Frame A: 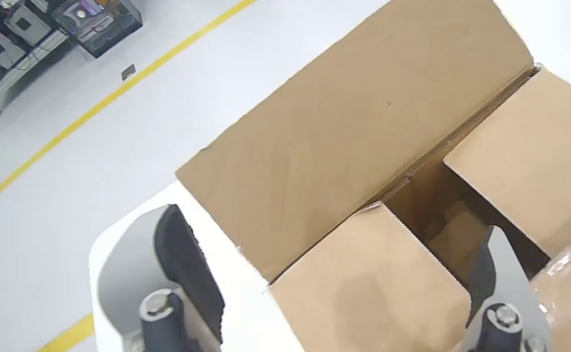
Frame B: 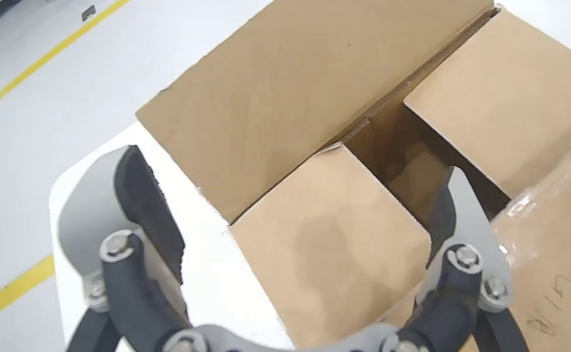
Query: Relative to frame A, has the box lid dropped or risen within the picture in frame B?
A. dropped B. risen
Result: B
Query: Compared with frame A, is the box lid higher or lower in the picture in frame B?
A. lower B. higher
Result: B
